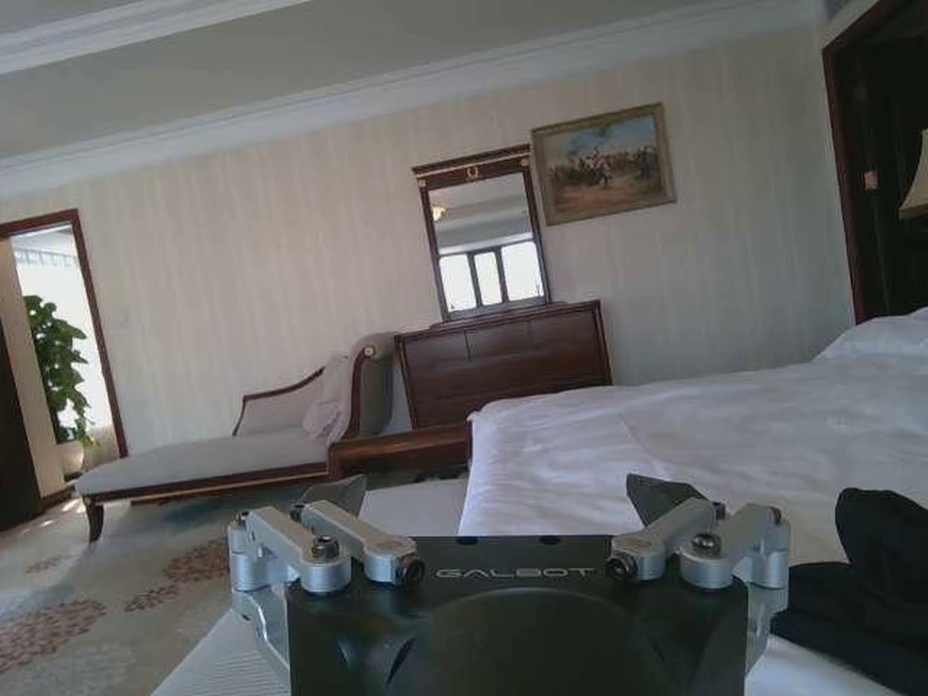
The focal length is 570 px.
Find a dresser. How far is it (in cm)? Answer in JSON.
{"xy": [469, 363], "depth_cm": 321.3}
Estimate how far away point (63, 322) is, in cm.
458.4
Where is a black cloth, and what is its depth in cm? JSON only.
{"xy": [859, 612], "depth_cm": 39.7}
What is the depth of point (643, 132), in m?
3.47
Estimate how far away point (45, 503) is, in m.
4.15
